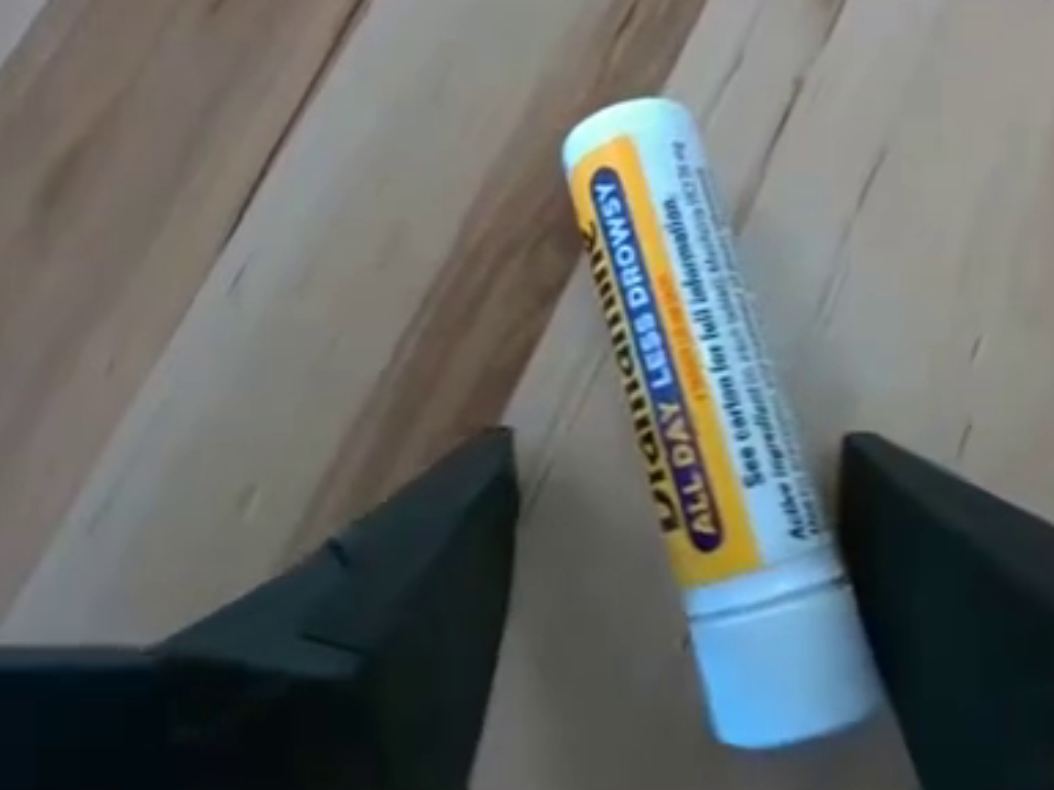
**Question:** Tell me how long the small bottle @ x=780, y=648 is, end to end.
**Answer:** roughly 7.3 centimeters

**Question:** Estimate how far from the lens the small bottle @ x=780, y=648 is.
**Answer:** roughly 9.3 centimeters

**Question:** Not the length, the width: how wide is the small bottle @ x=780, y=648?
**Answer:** roughly 1.7 centimeters

